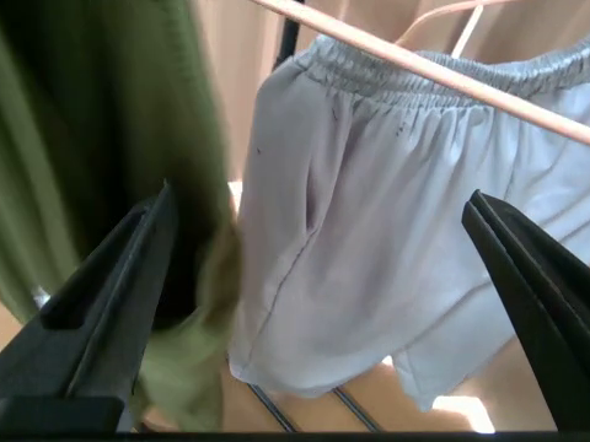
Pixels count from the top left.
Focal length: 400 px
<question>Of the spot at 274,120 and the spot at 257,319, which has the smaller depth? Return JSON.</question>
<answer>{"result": "spot at 274,120"}</answer>
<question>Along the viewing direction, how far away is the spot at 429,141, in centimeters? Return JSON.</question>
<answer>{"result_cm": 32.4}</answer>
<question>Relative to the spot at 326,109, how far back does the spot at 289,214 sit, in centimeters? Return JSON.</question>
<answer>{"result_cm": 6.9}</answer>
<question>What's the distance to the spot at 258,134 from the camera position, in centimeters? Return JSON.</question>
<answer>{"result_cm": 30.7}</answer>
